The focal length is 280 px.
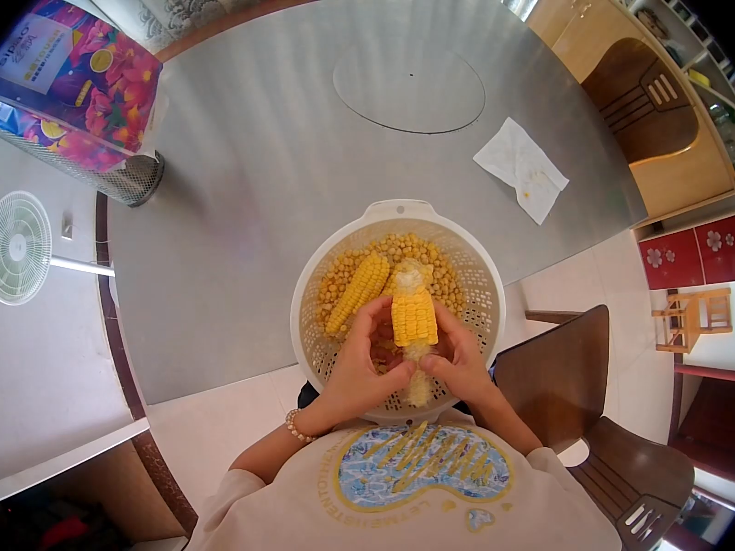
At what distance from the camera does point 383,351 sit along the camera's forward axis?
0.315 meters

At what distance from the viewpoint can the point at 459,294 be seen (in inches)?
14.98

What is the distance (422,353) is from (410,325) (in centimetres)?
3.4

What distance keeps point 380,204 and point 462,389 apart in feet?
0.669

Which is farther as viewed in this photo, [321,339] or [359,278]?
[321,339]

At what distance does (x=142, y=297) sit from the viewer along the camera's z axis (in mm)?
381

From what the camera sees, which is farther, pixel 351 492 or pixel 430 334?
pixel 430 334

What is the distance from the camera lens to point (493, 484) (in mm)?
172

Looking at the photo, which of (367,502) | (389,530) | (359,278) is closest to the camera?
(389,530)

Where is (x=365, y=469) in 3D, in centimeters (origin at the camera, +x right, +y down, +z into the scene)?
(-0.1, 15.8, 19.2)

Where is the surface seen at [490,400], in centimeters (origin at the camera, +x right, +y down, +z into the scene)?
(13.5, 13.4, 26.7)

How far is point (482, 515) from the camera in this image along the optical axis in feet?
0.445

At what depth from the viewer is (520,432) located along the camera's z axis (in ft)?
0.910

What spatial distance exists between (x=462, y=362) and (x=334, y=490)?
0.172 meters

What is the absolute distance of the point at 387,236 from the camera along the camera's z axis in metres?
0.367

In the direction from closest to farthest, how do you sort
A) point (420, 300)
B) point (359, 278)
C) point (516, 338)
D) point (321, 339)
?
1. point (420, 300)
2. point (359, 278)
3. point (321, 339)
4. point (516, 338)

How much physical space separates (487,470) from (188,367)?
433mm

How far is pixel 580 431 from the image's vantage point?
566mm

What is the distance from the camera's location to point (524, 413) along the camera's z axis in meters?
0.581

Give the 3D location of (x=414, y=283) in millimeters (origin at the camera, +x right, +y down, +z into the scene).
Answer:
(45, 8, 267)

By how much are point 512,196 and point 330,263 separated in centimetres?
31.1

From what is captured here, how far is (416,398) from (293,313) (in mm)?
156
